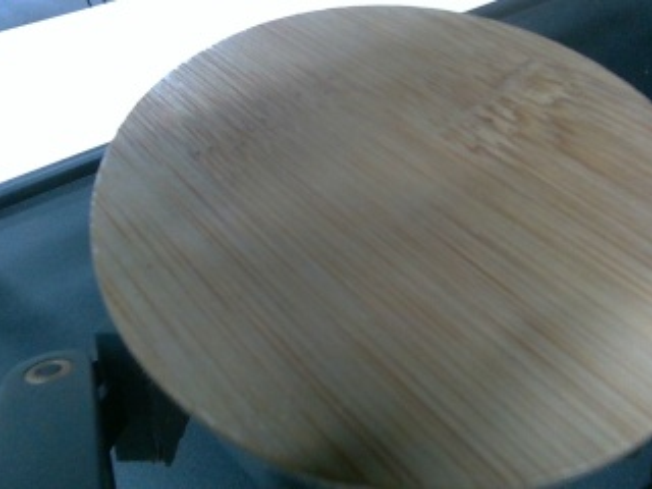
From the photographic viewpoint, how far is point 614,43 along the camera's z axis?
225mm

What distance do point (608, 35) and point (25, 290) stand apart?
11.38 inches

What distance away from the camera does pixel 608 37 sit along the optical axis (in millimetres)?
228

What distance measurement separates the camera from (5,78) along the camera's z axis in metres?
0.227

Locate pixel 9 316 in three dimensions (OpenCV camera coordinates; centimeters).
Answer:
(-10.5, 2.4, 14.3)

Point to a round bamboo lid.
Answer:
(416, 245)

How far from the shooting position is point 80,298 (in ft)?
0.480

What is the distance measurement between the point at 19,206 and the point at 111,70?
10.0 centimetres

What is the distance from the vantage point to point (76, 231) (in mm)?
161

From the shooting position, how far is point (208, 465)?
11.2 centimetres

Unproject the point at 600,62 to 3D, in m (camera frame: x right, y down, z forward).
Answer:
(0.134, -0.089, 0.217)

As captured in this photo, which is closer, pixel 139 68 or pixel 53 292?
pixel 53 292

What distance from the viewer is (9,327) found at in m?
0.141

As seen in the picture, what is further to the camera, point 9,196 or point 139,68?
point 139,68

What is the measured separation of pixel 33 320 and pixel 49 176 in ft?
0.194

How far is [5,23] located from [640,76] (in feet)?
5.128

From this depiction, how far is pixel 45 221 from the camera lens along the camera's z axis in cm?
16.3
